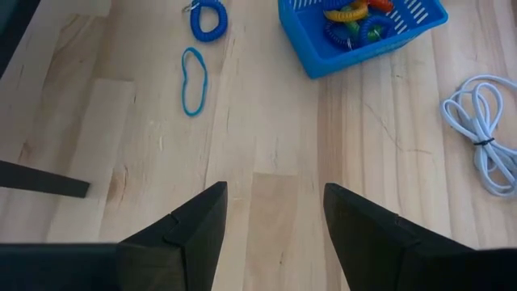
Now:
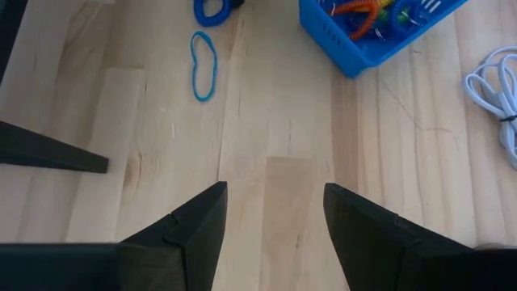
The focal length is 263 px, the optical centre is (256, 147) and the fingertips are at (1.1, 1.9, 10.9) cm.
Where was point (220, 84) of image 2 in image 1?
[209, 100]
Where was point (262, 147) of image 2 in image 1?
[249, 163]
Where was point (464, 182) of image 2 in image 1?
[442, 202]
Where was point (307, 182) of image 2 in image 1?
[292, 198]
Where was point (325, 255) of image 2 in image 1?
[308, 272]
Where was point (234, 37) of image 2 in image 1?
[225, 53]
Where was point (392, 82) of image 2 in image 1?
[375, 104]
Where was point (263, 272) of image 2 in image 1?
[247, 288]
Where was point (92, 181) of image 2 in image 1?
[71, 204]
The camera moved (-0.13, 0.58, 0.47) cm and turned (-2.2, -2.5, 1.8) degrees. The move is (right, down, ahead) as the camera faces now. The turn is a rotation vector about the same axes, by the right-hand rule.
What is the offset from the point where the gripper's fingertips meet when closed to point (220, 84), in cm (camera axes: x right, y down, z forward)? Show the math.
Match in image 1: (209, 100)
Lens distortion: small
With the camera's turn undone = (209, 100) rotated by (2.2, 2.5, -1.8) degrees = (219, 91)
Parallax in y = 91 − 84 = 7 px, too small to triangulate
Estimated depth ≈ 27.9 cm
Right of the camera = (x − centre x) × depth ÷ focal length = (220 − 256) × 27.9 ÷ 263 = -3.8 cm
Down from the camera = (y − centre y) × depth ÷ focal length = (84 − 147) × 27.9 ÷ 263 = -6.7 cm
From the fingertips = (right, down, depth) − fingertips = (-3.8, -6.7, 27.9) − (1.1, 1.9, 10.9) = (-4.9, -8.6, 17.0) cm
Is that point where the fingertips would close? no
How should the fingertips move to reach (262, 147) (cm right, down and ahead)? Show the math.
Match in image 1: (249, 163)
Lens distortion: small
With the camera's turn undone = (249, 163) rotated by (2.2, 2.5, -1.8) degrees = (261, 153)
Parallax in y = 153 − 147 = 6 px, too small to triangulate
Estimated depth ≈ 26.5 cm
Right of the camera = (x − centre x) × depth ÷ focal length = (262 − 256) × 26.5 ÷ 263 = 0.6 cm
Down from the camera = (y − centre y) × depth ÷ focal length = (147 − 147) × 26.5 ÷ 263 = 0.0 cm
From the fingertips = (right, down, depth) − fingertips = (0.6, 0.0, 26.5) − (1.1, 1.9, 10.9) = (-0.5, -1.9, 15.6) cm
Is that point where the fingertips would close? no
